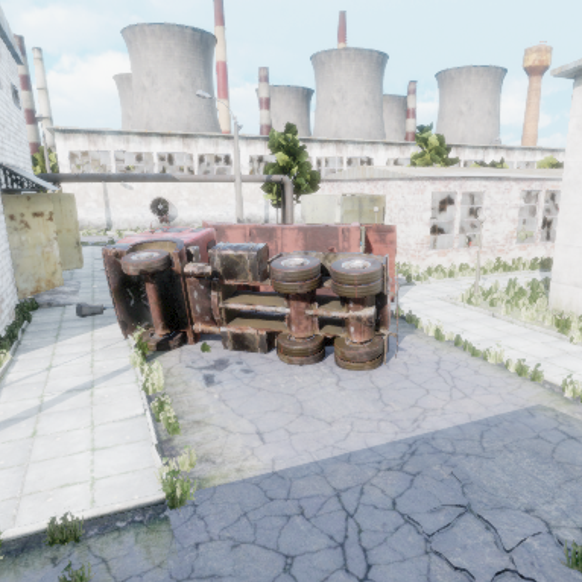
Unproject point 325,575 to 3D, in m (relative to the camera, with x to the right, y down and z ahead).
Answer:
(0.43, 3.44, 5.71)

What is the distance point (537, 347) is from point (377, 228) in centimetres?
772

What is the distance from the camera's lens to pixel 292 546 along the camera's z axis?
6216 mm

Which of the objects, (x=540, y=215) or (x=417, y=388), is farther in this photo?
(x=540, y=215)

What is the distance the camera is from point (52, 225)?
836 inches

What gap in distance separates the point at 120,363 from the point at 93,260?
2089cm

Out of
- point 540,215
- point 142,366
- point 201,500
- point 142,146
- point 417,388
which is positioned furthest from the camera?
point 142,146

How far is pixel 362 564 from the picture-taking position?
5.84 metres

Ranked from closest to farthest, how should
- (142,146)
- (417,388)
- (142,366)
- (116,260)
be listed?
(417,388) < (142,366) < (116,260) < (142,146)

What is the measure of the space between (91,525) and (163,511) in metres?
0.94

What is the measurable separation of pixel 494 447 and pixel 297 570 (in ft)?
14.6

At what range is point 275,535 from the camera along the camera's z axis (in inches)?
253

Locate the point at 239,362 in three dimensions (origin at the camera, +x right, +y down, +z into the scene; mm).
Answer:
(-1339, 1935, 13056)

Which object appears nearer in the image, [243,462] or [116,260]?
[243,462]

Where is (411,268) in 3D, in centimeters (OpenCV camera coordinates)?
(621, -113, 2457)

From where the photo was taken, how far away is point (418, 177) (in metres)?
25.3

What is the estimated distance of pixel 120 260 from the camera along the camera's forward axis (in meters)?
13.5

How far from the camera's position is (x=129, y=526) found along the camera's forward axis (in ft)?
22.2

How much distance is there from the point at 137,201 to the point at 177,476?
161 feet

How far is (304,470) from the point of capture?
26.0 ft

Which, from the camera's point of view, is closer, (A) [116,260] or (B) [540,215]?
(A) [116,260]

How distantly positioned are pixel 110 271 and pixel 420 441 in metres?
10.2

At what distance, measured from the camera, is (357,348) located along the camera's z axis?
12.1m
